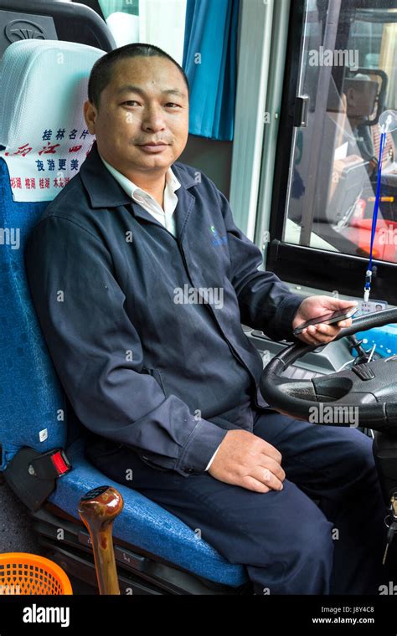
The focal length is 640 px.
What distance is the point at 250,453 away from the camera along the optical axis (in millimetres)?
1178

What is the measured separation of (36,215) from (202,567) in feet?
2.38

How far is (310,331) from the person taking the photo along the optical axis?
4.28 ft

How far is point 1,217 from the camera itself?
117 cm

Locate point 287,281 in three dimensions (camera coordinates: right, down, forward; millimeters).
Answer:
(357, -146, 2553)

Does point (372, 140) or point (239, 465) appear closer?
point (239, 465)

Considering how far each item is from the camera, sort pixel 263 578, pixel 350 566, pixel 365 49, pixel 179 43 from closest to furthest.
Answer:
pixel 263 578
pixel 350 566
pixel 365 49
pixel 179 43

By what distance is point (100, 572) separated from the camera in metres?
0.80

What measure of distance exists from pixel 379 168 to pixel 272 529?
1573 millimetres

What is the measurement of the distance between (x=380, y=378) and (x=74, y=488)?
0.60 m

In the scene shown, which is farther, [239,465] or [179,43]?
[179,43]

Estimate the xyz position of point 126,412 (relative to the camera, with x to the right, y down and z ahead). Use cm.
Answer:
(-13, 17, 114)

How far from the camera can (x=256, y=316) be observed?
1540 millimetres

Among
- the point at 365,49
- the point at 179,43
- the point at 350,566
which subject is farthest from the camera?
the point at 179,43

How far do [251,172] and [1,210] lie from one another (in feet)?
4.68

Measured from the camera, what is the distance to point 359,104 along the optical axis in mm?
2275

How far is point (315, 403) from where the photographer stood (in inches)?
39.8

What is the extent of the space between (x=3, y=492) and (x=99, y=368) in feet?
1.40

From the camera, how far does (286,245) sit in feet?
8.25

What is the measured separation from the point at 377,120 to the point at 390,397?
1.53 metres

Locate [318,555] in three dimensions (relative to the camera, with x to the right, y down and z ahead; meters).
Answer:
(0.21, 0.41, 1.11)

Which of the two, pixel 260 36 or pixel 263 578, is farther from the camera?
pixel 260 36

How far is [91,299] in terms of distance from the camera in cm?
116
